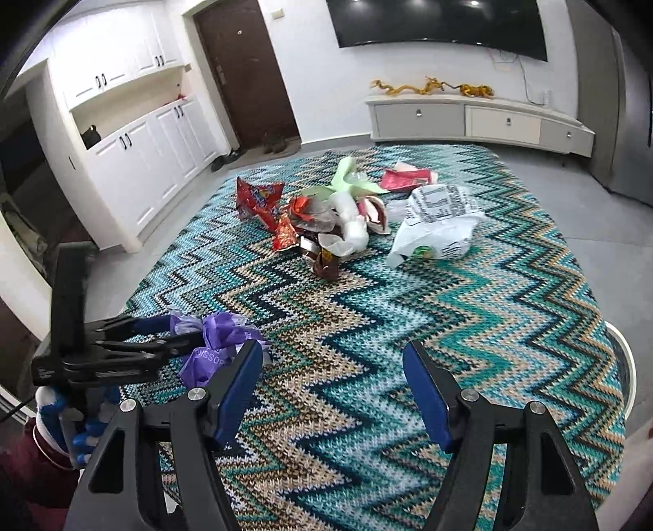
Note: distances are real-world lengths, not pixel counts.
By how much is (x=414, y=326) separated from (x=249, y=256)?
0.215 metres

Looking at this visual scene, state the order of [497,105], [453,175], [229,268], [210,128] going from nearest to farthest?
[229,268]
[453,175]
[497,105]
[210,128]

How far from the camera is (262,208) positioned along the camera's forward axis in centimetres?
31.3

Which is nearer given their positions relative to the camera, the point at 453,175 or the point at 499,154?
the point at 453,175

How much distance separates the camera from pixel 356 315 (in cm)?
20.9

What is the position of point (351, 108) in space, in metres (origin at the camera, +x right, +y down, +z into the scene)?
(0.147, -1.271, 1.573)

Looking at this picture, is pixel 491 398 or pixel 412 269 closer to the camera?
pixel 491 398

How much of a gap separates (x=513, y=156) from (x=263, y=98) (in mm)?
2342

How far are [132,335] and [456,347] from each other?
11.91 inches

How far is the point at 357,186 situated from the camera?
286 mm

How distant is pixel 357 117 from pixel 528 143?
4.249 feet

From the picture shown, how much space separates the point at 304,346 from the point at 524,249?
0.244 m

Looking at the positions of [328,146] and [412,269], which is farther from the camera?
[328,146]

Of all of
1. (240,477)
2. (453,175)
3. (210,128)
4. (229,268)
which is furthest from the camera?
(210,128)

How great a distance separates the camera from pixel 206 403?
6.8 cm

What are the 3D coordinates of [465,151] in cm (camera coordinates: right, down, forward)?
(25.9, -24.7, 39.6)

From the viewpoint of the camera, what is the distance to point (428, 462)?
4.62 inches

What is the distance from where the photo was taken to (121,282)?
1.367 m

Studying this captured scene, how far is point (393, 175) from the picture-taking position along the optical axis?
12.89 inches

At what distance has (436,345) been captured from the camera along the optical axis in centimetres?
17.3

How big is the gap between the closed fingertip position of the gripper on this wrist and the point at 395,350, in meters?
0.070

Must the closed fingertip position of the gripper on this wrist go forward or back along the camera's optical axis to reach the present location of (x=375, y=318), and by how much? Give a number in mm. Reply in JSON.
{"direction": "forward", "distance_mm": 74}

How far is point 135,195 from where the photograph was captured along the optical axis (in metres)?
1.495

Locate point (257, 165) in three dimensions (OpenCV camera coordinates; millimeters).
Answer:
(-669, -1012, 2045)

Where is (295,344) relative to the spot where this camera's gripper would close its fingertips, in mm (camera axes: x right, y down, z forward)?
(-31, 18, 73)

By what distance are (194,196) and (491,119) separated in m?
2.492

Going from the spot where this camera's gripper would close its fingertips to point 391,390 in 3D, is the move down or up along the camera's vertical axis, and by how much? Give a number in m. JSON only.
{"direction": "down", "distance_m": 0.041}
